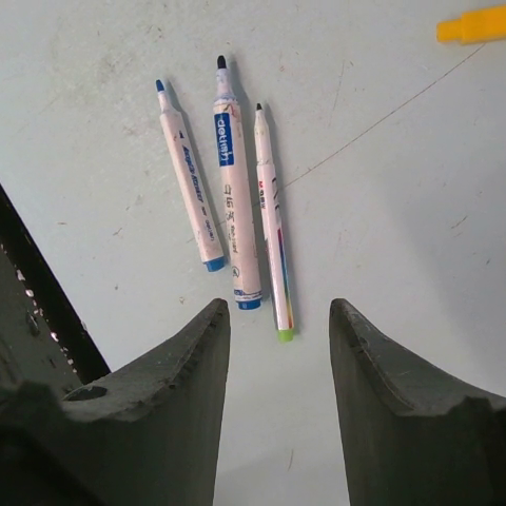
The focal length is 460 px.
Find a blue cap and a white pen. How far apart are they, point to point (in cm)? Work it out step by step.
Blue cap: at (215, 264), depth: about 26.1 cm
White pen: at (268, 192), depth: about 25.1 cm
Gap across the image: about 5.0 cm
Depth gap = 26.1 - 25.1 = 1.0 cm
Distance = sqrt(gap across the image^2 + depth gap^2) = sqrt(5.0^2 + 1.0^2) = 5.1 cm
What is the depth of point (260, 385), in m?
0.28
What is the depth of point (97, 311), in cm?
29.3
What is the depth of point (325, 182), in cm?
24.9
